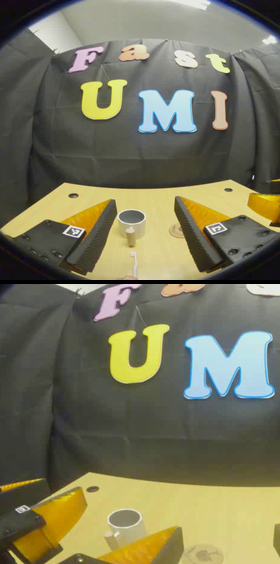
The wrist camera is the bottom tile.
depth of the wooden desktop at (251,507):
43 centimetres
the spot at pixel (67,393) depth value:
107 centimetres
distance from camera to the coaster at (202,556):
29 centimetres
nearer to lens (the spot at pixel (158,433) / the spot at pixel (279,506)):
the spot at pixel (279,506)
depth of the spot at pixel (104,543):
38 centimetres
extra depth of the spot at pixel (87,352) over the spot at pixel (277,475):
43 centimetres
